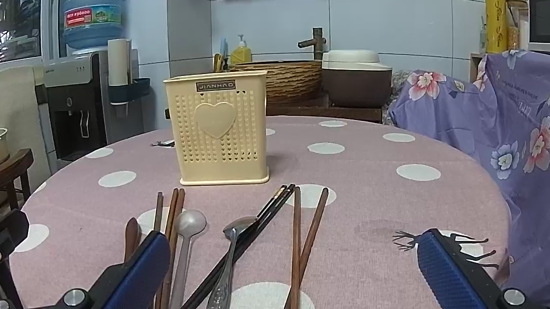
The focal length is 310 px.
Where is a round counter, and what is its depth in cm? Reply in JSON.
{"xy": [433, 202], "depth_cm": 35.6}
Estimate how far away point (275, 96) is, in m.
1.069
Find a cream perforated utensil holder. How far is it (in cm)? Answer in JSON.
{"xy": [222, 132], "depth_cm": 41.2}
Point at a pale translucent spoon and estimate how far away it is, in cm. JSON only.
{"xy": [185, 252], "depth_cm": 27.5}
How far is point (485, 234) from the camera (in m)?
0.275
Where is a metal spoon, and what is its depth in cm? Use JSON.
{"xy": [227, 267], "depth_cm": 25.0}
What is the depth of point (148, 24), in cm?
107.9
